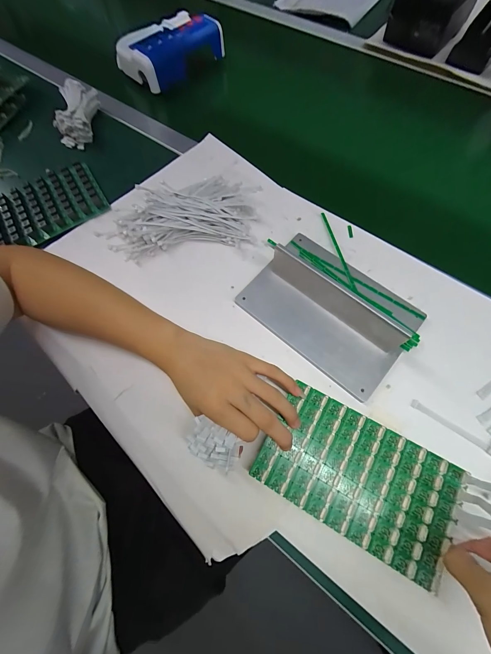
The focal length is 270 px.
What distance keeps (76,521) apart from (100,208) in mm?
433

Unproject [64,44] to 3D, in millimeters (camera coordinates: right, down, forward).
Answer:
(-468, -729, 700)

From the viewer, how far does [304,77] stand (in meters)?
0.64

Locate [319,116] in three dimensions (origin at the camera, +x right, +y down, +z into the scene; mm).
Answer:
(194, -555, 716)

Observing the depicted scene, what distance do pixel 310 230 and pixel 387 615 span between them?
1.416 feet

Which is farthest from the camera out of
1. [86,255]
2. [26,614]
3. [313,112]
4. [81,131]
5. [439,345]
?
[313,112]

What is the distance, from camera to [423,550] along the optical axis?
0.25 m

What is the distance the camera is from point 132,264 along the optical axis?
1.276 ft

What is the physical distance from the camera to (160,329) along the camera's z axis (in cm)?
30.6

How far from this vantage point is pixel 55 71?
0.56 m

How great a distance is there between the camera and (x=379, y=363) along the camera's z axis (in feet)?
1.04

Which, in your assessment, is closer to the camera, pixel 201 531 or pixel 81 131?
pixel 201 531

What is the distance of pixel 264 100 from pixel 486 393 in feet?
2.48

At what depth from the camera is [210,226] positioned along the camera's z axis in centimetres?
38.5

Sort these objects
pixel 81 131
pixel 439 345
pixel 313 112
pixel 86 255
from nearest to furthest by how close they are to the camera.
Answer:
pixel 439 345 → pixel 86 255 → pixel 81 131 → pixel 313 112

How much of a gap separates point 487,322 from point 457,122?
1.721ft

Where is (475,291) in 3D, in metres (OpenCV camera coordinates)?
(0.295, -0.045, 0.349)

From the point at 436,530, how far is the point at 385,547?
0.174 ft

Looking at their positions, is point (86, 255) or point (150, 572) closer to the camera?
point (150, 572)

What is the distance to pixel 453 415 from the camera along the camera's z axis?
0.31m

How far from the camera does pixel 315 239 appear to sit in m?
0.38

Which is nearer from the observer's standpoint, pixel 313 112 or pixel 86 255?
pixel 86 255

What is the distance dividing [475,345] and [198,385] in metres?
0.34
